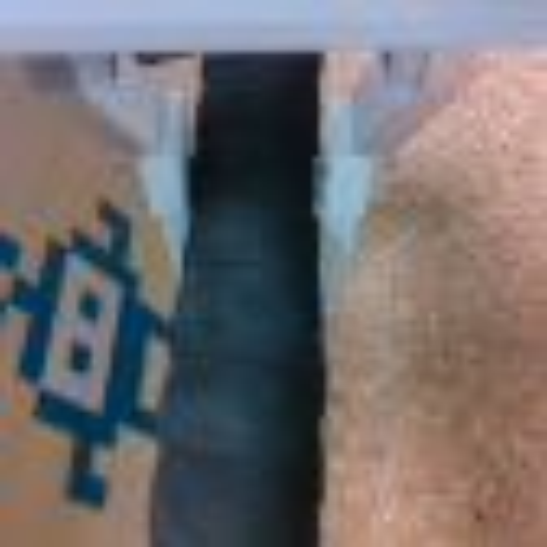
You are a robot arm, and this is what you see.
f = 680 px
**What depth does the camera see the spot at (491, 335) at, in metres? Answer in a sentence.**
The depth of the spot at (491, 335) is 0.276 metres.

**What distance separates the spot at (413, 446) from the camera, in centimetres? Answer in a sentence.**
Along the camera's viewing axis, the spot at (413, 446) is 27.0 centimetres out.

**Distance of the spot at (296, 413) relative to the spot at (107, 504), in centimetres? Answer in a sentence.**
The distance separating the spot at (107, 504) and the spot at (296, 413) is roughly 10.7 centimetres.

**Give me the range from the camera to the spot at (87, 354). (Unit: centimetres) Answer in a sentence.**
From where the picture was taken, the spot at (87, 354) is about 21.5 centimetres away.

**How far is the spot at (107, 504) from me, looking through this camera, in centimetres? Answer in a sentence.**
Relative to the camera, the spot at (107, 504) sits at a depth of 21.3 centimetres.

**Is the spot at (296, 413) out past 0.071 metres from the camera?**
yes

